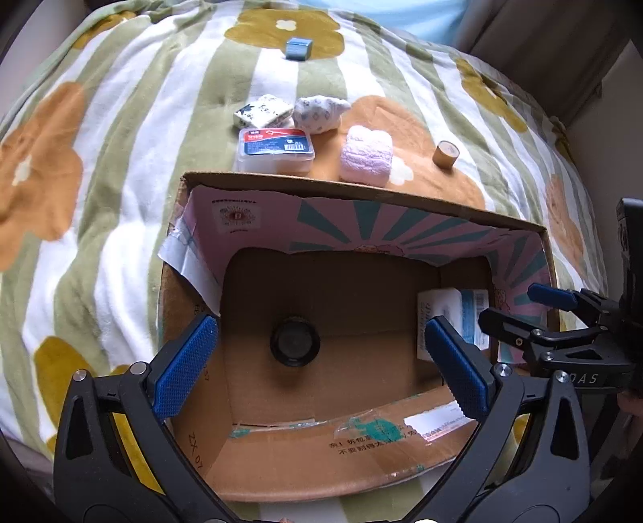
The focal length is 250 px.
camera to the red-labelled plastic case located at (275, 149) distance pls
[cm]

24.0

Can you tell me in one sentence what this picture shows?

Two robot grippers with blue pads reach toward an open cardboard box on a flowery striped bedspread, with several small items in and around the box.

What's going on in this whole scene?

An open cardboard box sits on a bed covered with a green and white striped, flower-patterned spread, and it holds a round black object and a small white and blue box. Beyond it lie a clear plastic case, a pink fuzzy item, a blue block, a small tan cylinder and a couple of patterned bundles. Black robot grippers with blue pads reach in from the bottom and right.

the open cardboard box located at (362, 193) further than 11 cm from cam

yep

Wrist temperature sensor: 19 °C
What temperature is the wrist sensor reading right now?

19 °C

